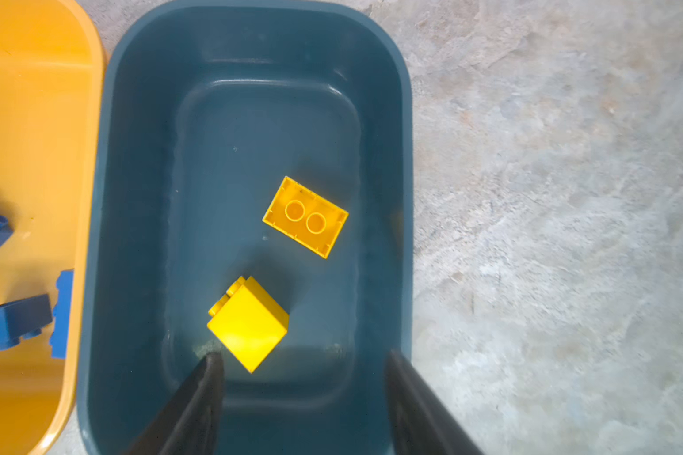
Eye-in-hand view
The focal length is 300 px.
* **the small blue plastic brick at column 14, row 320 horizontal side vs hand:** left
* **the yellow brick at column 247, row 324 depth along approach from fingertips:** 6.8 cm
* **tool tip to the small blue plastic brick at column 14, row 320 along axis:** 7.1 cm
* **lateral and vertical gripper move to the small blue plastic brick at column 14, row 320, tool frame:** left: 17.5 cm / down: 5.6 cm
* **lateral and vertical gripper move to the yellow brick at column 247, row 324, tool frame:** left: 3.2 cm / down: 5.7 cm
